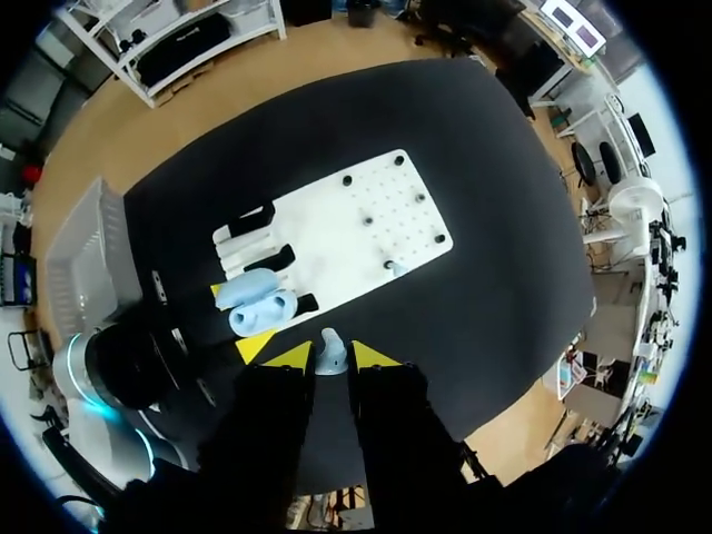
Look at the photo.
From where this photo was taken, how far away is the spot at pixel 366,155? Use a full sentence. The spot at pixel 366,155 appears at a camera distance of 31.1 centimeters.
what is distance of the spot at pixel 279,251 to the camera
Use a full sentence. The camera is separated from the spot at pixel 279,251 by 27.0 centimeters.
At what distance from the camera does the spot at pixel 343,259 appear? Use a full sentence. The spot at pixel 343,259 lies at roughly 29.4 centimeters from the camera.
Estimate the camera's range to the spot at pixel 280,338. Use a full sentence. The estimated depth of the spot at pixel 280,338 from the camera is 29.0 centimeters.
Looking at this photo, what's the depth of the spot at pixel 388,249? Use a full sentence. The depth at the spot at pixel 388,249 is 29.7 centimeters.
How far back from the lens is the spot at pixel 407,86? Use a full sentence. The distance from the camera to the spot at pixel 407,86 comes out to 32.3 centimeters.
